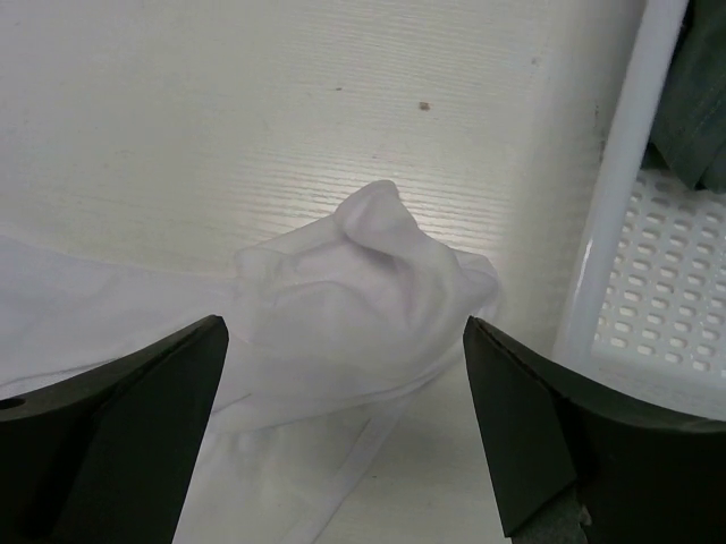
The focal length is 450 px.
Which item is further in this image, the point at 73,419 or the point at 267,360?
the point at 267,360

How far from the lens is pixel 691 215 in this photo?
25.7 centimetres

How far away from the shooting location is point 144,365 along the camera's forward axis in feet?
0.32

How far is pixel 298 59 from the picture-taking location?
0.934ft

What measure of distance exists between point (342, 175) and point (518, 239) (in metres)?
0.12

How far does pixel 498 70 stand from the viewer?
10.79 inches

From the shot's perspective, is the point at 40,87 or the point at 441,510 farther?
the point at 40,87

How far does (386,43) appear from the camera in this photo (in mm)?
280

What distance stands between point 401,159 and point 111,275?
7.99 inches

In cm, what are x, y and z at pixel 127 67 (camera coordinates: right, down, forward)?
(-15.8, -14.2, 29.4)

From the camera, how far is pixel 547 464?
0.09 m

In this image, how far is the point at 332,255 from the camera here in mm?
278

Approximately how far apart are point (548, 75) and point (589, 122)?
0.04 metres

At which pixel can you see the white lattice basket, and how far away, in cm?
(618, 204), 16.5 cm

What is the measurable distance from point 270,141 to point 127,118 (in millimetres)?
100

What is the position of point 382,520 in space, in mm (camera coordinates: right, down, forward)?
(12, 148, 270)

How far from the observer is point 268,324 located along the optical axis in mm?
280

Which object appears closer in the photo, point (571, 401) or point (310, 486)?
point (571, 401)
